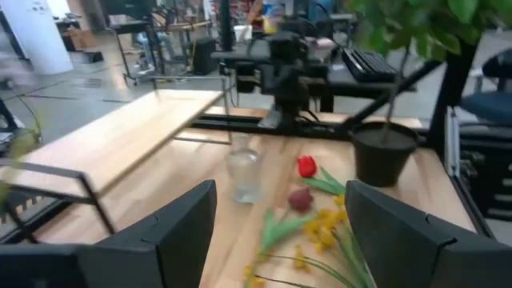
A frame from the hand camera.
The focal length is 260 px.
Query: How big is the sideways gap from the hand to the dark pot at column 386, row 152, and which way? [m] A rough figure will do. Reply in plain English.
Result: Lining my fingers up with the dark pot at column 386, row 152 takes a sideways move of 0.21 m to the right.
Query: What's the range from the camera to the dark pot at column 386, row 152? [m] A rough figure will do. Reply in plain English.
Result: Looking through the camera, the dark pot at column 386, row 152 is about 0.46 m away.
